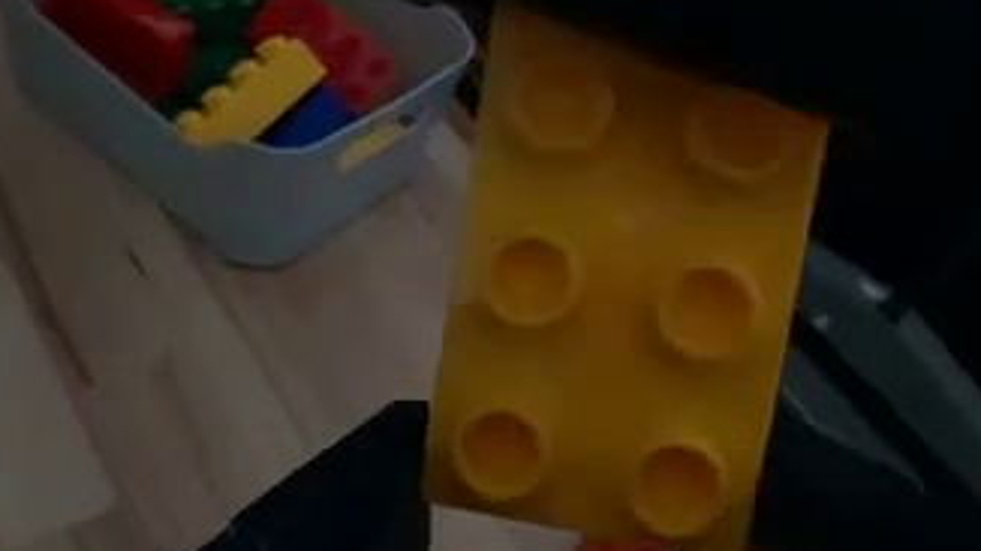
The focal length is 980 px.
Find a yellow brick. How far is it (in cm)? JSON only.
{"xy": [642, 167], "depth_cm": 9.0}
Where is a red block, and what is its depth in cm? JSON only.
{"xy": [106, 13], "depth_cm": 43.0}
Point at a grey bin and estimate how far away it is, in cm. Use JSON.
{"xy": [260, 197], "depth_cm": 39.5}
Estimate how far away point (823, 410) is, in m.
1.66
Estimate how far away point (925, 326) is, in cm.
179.8
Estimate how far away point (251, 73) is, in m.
0.41
